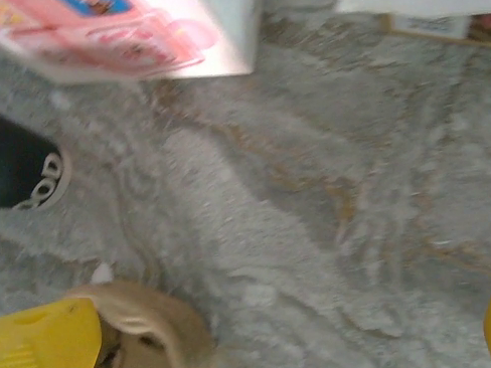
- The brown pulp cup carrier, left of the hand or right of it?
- Left
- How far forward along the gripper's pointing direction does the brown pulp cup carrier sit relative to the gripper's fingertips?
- 9.8 centimeters
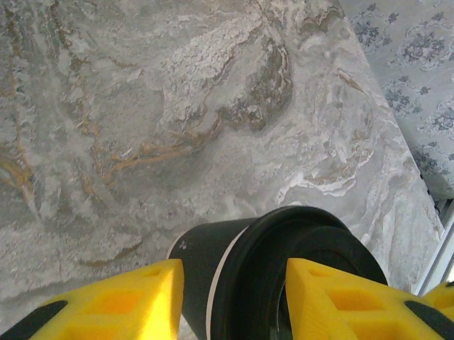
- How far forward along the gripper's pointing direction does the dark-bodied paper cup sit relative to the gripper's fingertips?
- 0.9 centimeters
